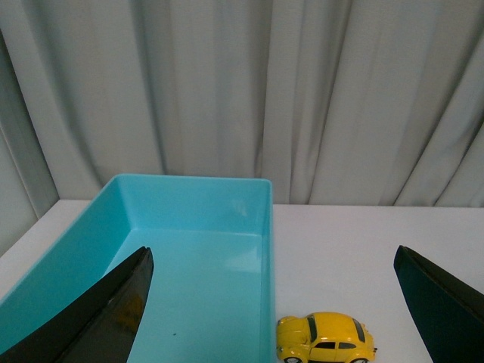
[request] How much higher or lower than the tool line is the yellow beetle toy at [325, 338], as seen by the wrist camera? Give it in millimetres.
[reply] Down: 202 mm.
[request] lateral delta fingertips to the yellow beetle toy at [325, 338]
Give it in millimetres.
[reply] Right: 72 mm.
[request] How far in front of the tool tip does the yellow beetle toy at [325, 338] sit along the gripper's pointing direction, ignoring sideways offset? Give it in millimetres.
[reply] Approx. 99 mm.
